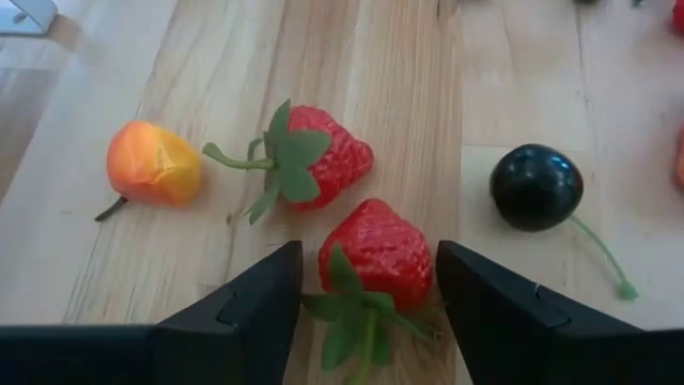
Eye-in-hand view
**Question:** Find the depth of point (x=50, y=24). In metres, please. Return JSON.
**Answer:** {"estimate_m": 0.165}

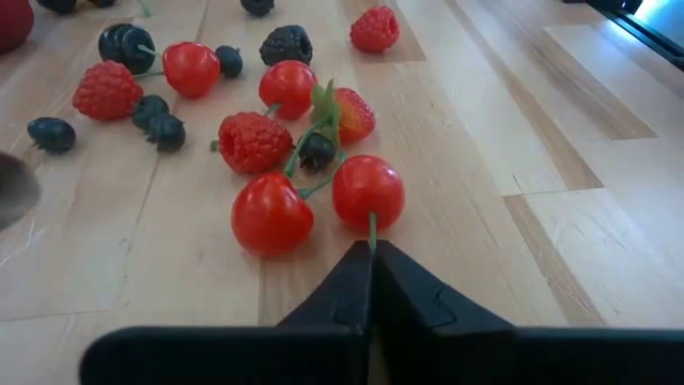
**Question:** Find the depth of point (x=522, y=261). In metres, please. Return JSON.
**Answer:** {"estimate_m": 0.113}

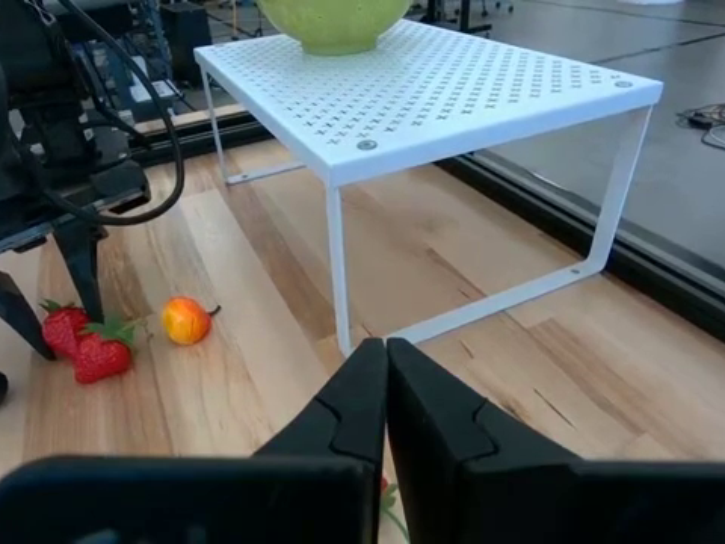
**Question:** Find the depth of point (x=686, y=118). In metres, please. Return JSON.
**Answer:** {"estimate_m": 3.095}

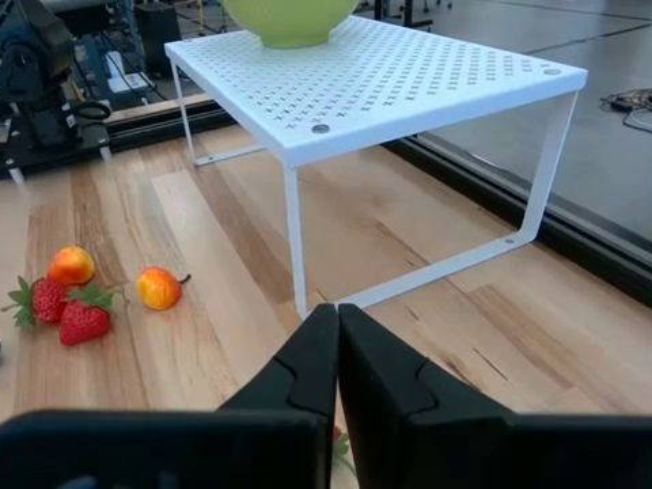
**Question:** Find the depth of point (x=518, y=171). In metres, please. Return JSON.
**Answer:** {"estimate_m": 2.309}

